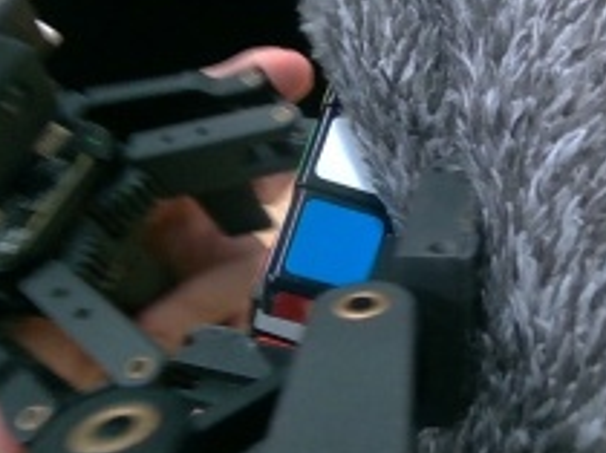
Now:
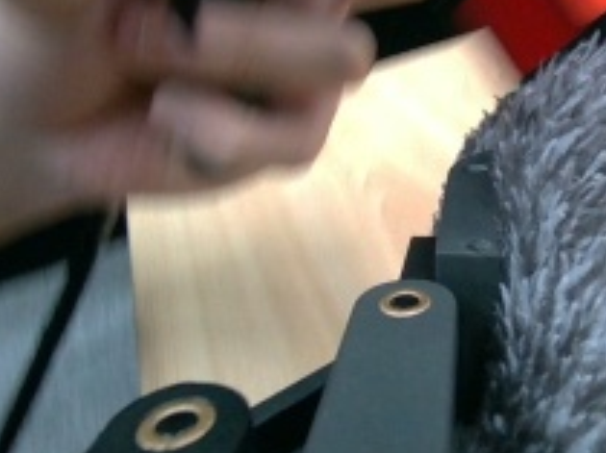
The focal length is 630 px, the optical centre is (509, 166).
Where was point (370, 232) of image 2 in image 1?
hidden
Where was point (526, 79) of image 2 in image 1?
moved
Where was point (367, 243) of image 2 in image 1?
hidden
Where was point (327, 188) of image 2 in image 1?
hidden
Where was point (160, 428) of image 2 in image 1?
on the gripper
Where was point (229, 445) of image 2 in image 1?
on the gripper
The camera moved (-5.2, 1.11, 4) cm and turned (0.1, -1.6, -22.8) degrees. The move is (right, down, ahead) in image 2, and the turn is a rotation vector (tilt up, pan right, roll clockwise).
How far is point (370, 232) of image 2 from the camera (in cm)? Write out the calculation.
Same point in image 1: hidden, so can't triangulate
Depth by eye ~ 31.7 cm
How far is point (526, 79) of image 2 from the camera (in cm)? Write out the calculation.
Same point in image 1: it moved, so can't triangulate
Depth by eye ~ 8.4 cm
